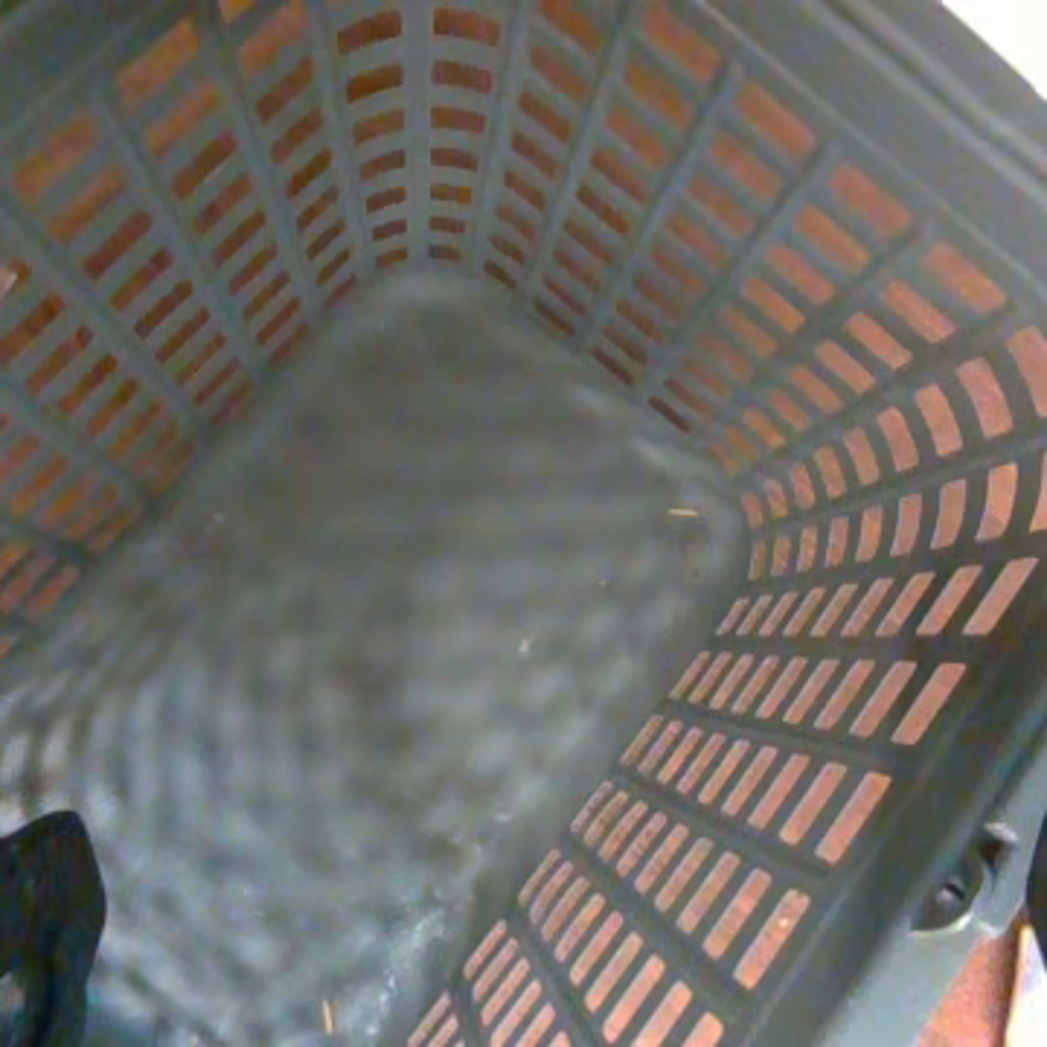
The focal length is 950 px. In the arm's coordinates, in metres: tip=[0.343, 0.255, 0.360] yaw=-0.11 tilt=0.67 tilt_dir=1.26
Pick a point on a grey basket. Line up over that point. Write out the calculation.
Grey basket: pixel (359, 408)
Spot straight below the gripper: (449, 746)
Offset right in the image: about -0.049 m
Offset up in the image: about 0.155 m
Image right, in the arm's axes = (cos(yaw), sin(yaw)) = (cos(-0.11), sin(-0.11)) = (0.994, -0.110)
Image up, in the arm's axes = (-sin(yaw), cos(yaw)) = (0.110, 0.994)
Move = offset right * image right + offset up * image up = -0.049 * (0.994, -0.110) + 0.155 * (0.110, 0.994) = (-0.032, 0.159) m
Goal = tip + move = (0.343, 0.255) + (-0.032, 0.159) = (0.311, 0.414) m
Length of the move = sqrt((-0.032)^2 + 0.159^2) = 0.162 m
Lined up before the move (within 0.02 m)? 0.162 >= 0.02, so no
